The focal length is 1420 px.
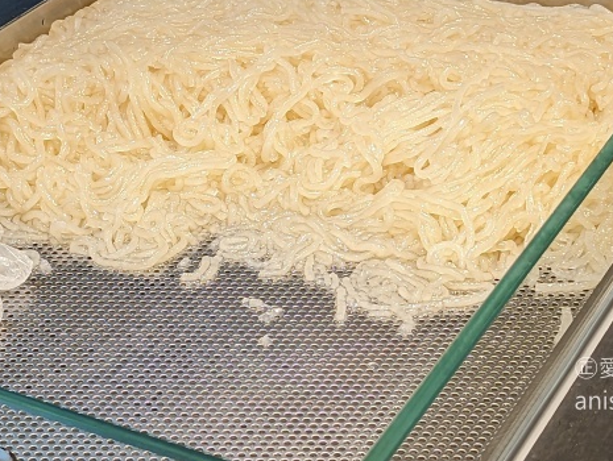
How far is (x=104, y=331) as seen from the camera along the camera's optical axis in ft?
3.36

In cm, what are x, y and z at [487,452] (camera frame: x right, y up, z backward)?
(10, -12, -81)

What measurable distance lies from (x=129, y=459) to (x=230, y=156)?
39 centimetres

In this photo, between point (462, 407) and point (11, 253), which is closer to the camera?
point (462, 407)

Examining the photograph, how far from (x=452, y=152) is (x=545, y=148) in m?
0.08

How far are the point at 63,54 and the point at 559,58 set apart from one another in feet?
1.50

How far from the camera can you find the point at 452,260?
3.61 ft

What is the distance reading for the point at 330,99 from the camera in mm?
1245

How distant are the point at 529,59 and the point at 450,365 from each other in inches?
27.5

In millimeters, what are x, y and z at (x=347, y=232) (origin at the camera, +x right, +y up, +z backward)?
(32, -1, -1126)

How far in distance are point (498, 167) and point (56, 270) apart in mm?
364

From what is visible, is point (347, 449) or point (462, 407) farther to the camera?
point (347, 449)

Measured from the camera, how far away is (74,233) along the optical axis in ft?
3.71

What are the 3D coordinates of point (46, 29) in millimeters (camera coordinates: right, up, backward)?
(-259, 201, -1398)

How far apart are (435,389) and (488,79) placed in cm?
66

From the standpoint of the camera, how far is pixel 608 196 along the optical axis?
0.83 meters

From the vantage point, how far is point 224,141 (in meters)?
1.21

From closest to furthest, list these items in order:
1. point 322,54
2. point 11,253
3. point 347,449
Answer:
1. point 347,449
2. point 11,253
3. point 322,54

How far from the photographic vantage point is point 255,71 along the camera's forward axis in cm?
126

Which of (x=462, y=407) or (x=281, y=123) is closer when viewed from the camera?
(x=462, y=407)

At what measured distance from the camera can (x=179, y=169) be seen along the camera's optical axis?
118 cm

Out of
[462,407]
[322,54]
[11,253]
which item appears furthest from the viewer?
[322,54]

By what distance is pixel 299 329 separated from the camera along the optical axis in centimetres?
104
